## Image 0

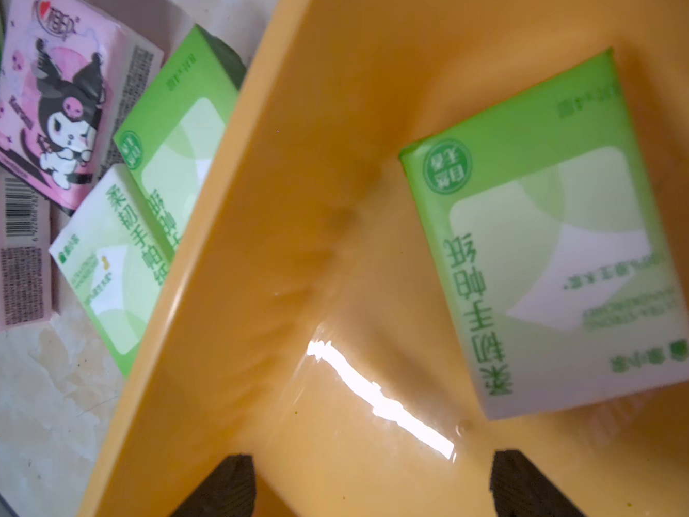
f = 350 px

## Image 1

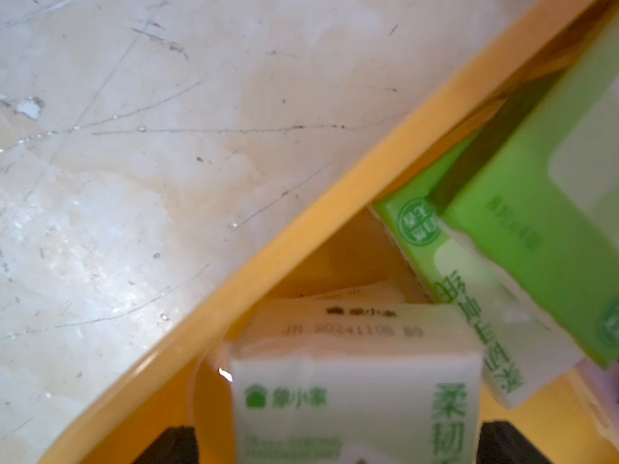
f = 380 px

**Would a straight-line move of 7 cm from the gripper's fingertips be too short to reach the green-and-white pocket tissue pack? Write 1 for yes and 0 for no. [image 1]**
0

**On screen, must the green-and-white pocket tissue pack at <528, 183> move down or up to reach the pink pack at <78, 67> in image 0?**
up

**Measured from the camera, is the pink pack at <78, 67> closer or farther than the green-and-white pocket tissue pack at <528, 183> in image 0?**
farther

